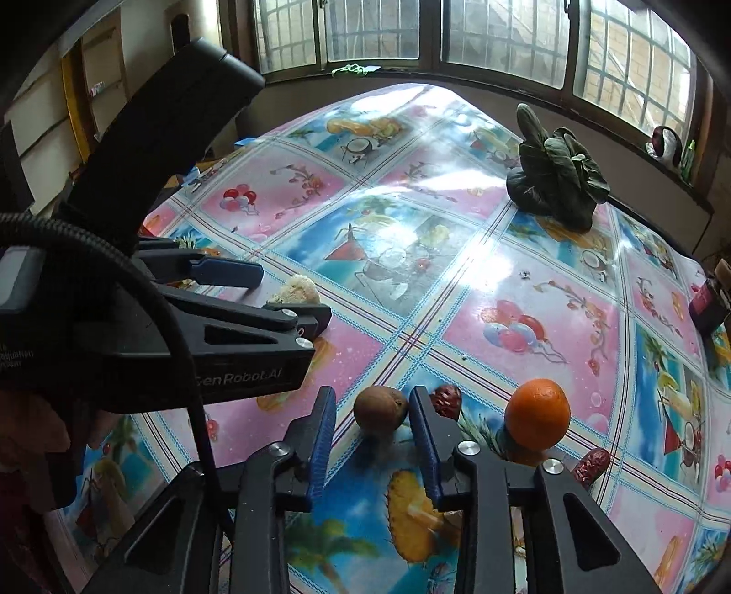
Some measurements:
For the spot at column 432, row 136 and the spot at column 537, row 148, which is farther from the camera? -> The spot at column 432, row 136
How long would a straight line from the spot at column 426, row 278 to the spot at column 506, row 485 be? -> 15.4 centimetres
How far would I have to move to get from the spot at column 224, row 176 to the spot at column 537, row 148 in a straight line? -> 37.8 centimetres
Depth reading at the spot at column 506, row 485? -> 6.0 centimetres
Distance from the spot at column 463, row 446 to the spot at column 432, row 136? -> 38.6 centimetres
